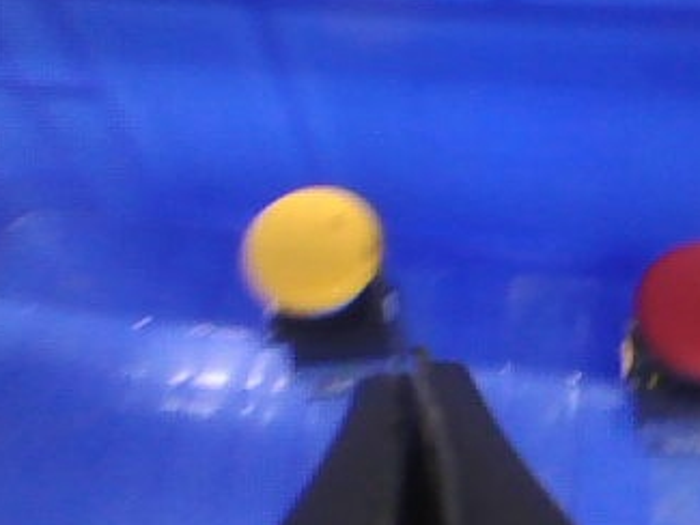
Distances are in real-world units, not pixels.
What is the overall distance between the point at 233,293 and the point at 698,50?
18.1 centimetres

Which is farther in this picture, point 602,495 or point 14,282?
point 14,282

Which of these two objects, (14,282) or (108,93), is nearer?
(108,93)

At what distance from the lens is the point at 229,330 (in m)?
0.361

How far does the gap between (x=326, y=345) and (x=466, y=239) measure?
0.065 m

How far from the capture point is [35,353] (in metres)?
0.369

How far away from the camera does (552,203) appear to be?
0.322 meters

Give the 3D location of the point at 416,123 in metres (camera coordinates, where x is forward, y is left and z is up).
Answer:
(0.301, -0.019, 0.040)

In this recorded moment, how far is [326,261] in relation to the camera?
0.284 metres

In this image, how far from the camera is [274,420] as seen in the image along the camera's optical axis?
1.126ft

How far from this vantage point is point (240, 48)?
28.9 cm

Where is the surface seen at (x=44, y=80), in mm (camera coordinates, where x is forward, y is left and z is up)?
(323, 93, 55)

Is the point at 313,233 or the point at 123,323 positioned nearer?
the point at 313,233

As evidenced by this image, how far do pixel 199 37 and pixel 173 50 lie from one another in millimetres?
12

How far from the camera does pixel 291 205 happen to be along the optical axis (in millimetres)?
291

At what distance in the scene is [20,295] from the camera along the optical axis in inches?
14.99

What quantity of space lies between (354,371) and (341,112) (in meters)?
0.078

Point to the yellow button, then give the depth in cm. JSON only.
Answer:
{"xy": [311, 250], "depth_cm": 28.5}
